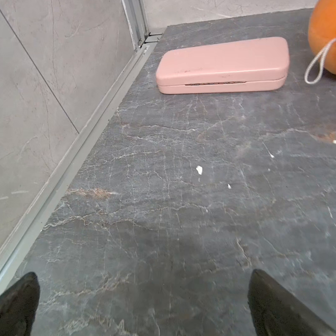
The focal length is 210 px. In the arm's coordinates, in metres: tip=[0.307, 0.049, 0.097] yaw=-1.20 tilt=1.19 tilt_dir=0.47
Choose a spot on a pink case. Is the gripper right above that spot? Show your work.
Pink case: pixel (222, 63)
Going straight down, the gripper lands at: (171, 315)
Gap right in the picture: about 0.093 m
Gap up in the picture: about 0.241 m
Picture right, in the arm's axes = (cos(yaw), sin(yaw)) = (cos(-1.20), sin(-1.20)) = (0.362, -0.932)
Picture up, in the arm's axes = (-sin(yaw), cos(yaw)) = (0.932, 0.362)
Move = gap right * picture right + gap up * picture up = 0.093 * (0.362, -0.932) + 0.241 * (0.932, 0.362) = (0.258, 0.001) m
Target = tip + move = (0.307, 0.049) + (0.258, 0.001) = (0.565, 0.050) m
Length of the move = sqrt(0.258^2 + 0.001^2) = 0.258 m
Lined up (within 0.02 m)? 0.258 >= 0.02, so no
